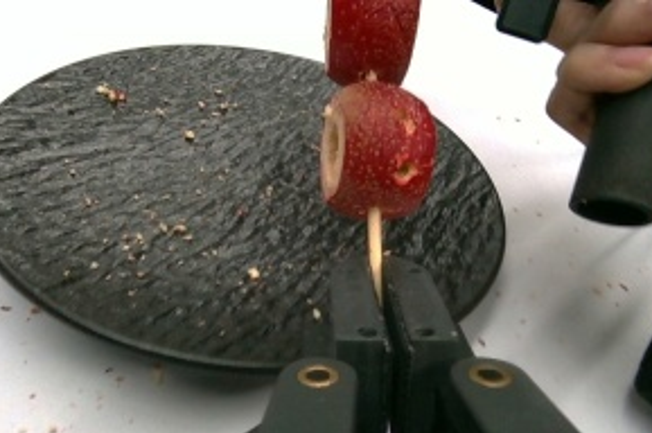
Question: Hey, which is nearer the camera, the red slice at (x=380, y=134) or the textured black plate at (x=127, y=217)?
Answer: It's the red slice.

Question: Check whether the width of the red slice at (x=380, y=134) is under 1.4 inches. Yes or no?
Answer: Yes.

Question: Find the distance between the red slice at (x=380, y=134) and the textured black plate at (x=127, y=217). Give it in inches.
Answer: Approximately 4.7 inches.

